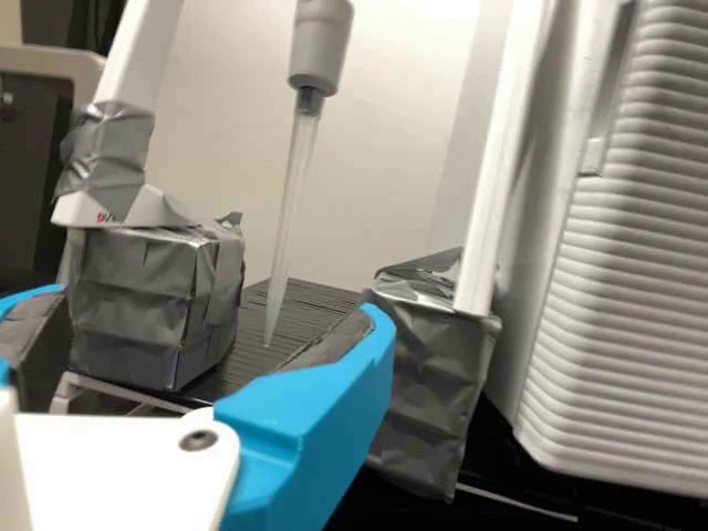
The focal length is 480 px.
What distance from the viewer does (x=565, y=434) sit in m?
0.26

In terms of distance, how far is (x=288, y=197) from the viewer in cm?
30.1

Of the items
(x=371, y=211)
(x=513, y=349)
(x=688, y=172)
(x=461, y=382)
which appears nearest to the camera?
(x=688, y=172)

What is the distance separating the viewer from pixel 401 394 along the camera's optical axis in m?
0.29

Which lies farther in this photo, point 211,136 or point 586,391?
point 211,136

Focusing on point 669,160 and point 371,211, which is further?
point 371,211

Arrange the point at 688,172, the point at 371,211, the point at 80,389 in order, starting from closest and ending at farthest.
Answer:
1. the point at 688,172
2. the point at 80,389
3. the point at 371,211

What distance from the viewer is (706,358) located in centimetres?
25.0

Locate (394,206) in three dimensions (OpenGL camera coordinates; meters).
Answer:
(0.071, 0.106, -0.842)

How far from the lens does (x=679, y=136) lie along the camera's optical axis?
239mm

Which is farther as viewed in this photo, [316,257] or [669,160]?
[316,257]

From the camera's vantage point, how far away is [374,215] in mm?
852

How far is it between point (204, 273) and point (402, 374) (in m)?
0.16

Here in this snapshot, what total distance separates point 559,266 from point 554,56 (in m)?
0.14

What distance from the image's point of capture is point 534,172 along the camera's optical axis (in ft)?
1.09

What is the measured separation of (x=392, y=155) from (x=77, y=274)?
586 mm

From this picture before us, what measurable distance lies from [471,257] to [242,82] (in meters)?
0.74

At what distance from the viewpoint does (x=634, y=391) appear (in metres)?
0.26

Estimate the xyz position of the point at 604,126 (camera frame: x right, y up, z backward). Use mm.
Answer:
(132, 74, -257)

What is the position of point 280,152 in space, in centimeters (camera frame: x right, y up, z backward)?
(-13.3, 20.8, -87.5)

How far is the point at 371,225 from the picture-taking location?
855mm

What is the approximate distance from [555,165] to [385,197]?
1.815ft

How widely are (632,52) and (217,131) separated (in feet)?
2.56
